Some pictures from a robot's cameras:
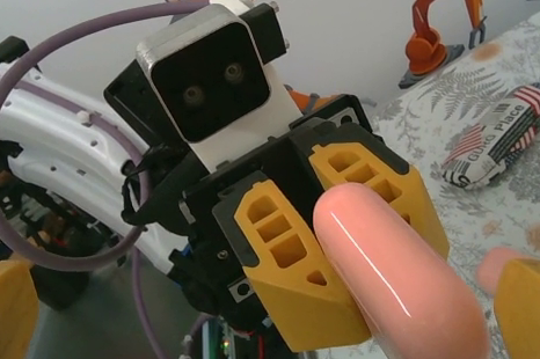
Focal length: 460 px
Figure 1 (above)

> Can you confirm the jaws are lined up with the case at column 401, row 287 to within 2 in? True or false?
true
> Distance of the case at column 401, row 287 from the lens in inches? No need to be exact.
4 in
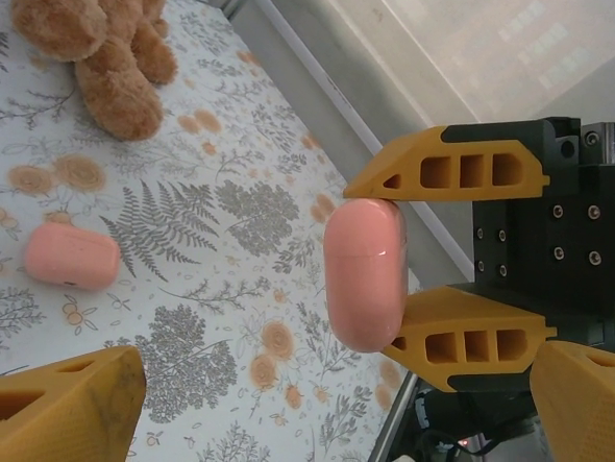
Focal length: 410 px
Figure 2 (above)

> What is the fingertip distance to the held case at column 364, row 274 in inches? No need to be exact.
1 in
